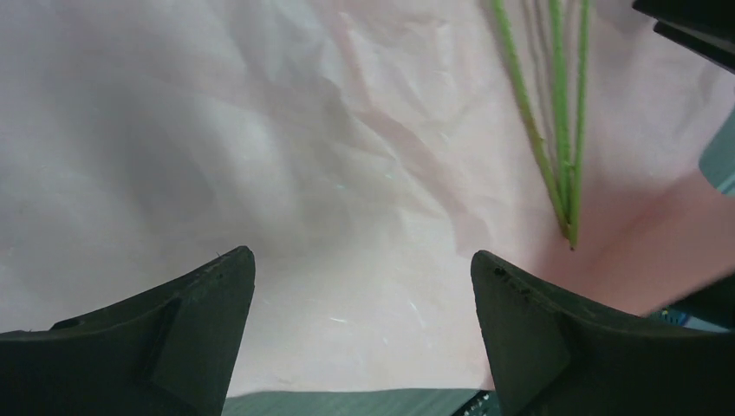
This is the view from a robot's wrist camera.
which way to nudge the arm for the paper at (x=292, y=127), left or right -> left
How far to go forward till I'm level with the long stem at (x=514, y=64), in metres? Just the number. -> 0.130
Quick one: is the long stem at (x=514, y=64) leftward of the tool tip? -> nope
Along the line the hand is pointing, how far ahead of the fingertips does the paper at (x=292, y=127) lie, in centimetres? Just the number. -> 5.3
